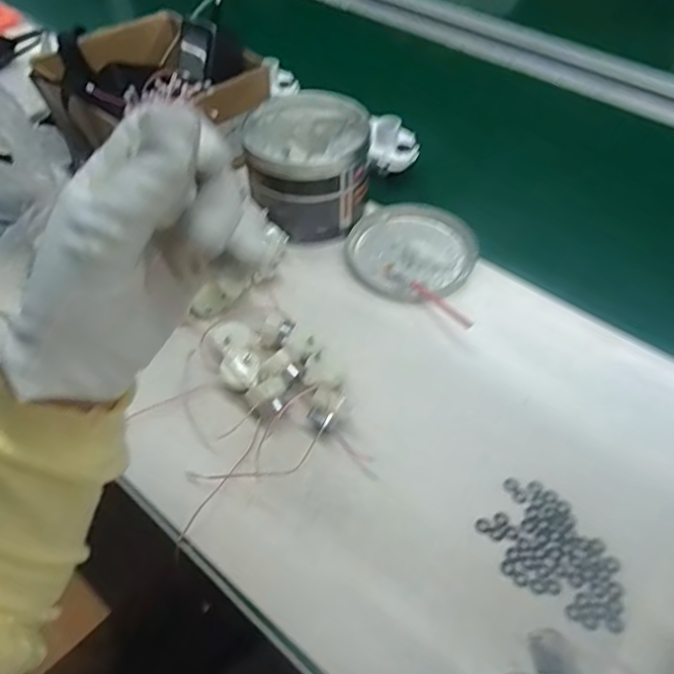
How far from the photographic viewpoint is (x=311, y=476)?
426 mm

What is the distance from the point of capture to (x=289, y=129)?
0.62 meters

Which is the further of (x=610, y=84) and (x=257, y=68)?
(x=610, y=84)

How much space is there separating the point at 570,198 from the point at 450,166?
200 mm

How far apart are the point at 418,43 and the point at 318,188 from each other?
482mm

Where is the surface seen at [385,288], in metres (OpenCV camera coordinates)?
(0.048, -0.048, 0.552)

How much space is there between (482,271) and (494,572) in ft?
0.95

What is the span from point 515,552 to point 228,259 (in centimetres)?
29.9

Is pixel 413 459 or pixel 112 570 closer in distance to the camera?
pixel 413 459

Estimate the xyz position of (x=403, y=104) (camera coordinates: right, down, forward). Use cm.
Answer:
(11.0, -38.4, 92.8)

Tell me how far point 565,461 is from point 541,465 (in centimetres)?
2.1

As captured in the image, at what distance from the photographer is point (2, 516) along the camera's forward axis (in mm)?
292

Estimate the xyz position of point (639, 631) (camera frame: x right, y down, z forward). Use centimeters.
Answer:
(19.3, 18.8, 35.7)

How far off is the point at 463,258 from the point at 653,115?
45.8 centimetres

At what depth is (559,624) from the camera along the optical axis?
36.8 centimetres

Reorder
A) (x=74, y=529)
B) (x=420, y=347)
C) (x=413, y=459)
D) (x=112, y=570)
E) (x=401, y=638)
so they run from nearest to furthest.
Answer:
(x=74, y=529)
(x=401, y=638)
(x=413, y=459)
(x=420, y=347)
(x=112, y=570)

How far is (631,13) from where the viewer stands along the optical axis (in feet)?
3.71

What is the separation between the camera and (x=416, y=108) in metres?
0.92

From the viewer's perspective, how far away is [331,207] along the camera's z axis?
0.56m

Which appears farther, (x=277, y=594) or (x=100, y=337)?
(x=277, y=594)

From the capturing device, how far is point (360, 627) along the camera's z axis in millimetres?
367

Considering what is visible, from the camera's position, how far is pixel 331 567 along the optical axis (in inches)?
15.36

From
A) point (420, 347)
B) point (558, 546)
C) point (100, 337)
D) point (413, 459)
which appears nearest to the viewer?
point (100, 337)
